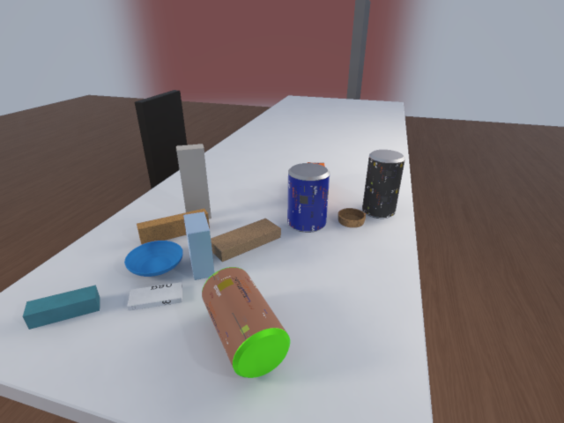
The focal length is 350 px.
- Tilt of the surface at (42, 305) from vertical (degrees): 90
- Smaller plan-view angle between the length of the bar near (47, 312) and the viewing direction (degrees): 66
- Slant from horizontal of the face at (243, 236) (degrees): 1
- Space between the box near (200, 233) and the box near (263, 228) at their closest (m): 0.008
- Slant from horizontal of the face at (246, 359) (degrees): 90
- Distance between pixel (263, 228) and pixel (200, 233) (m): 0.147
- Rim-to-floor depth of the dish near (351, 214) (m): 0.013
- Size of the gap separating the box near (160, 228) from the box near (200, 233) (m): 0.074
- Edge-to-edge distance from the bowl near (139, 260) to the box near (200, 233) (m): 0.009
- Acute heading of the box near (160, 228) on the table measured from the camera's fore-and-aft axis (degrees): 62
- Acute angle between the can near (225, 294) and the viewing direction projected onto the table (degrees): 27
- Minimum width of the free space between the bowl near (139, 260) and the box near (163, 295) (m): 0.017
